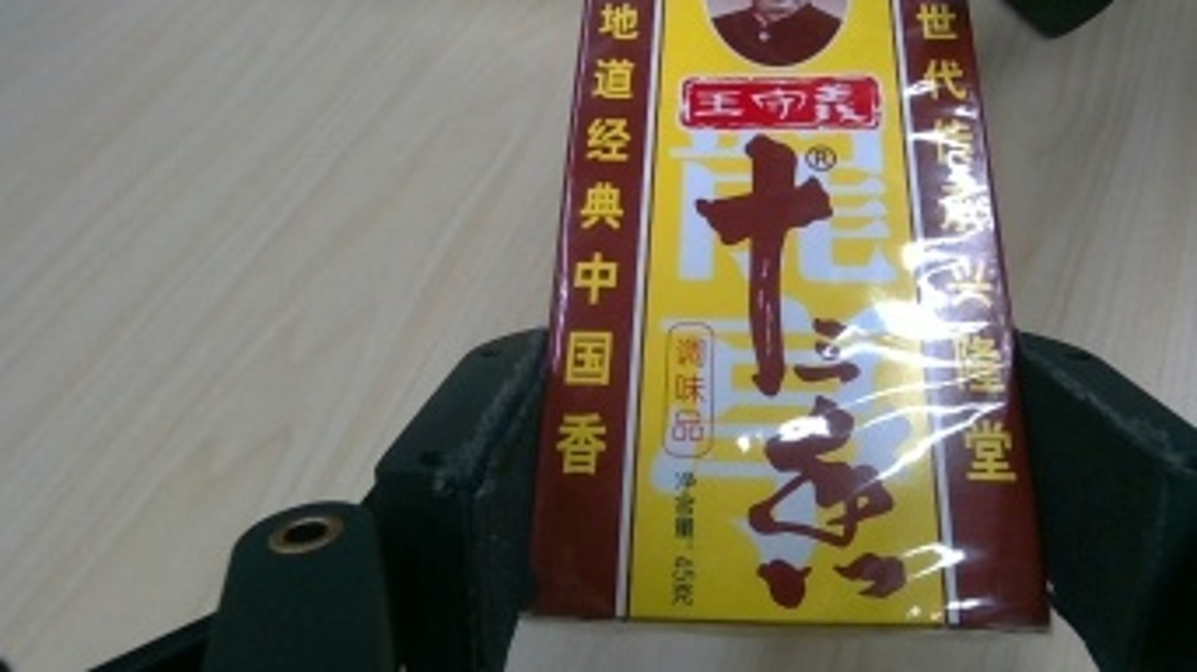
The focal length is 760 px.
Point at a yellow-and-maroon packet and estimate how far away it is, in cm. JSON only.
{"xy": [785, 481], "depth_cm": 7.7}
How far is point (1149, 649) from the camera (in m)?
0.068
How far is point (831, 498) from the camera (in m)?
0.077
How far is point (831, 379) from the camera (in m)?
0.081
